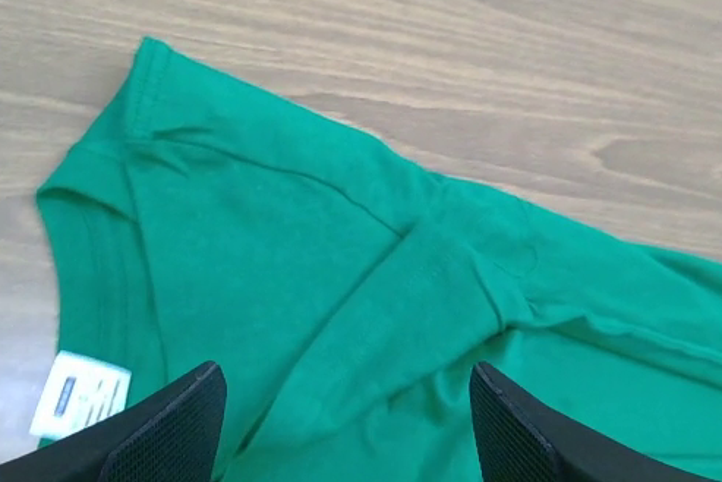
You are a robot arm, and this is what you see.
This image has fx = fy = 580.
The green fabric @ (236, 230), as compared with the small white neck label @ (87, 388), is found further to the right in the image.
For the small white neck label @ (87, 388) versus the green fabric @ (236, 230) in the camera frame, the vertical direction is down.
